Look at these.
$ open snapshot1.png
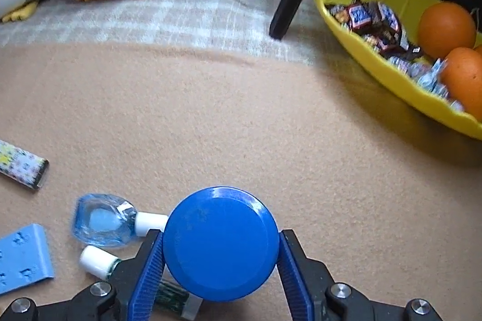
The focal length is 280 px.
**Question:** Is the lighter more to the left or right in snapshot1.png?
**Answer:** Left

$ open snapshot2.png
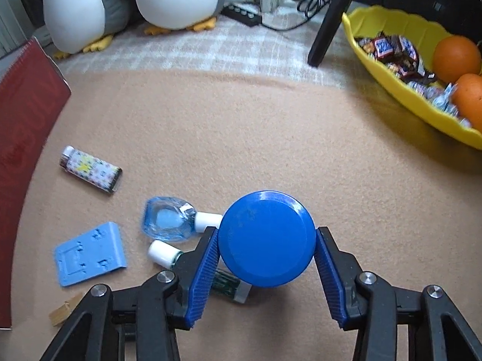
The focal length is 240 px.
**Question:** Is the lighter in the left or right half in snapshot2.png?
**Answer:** Left

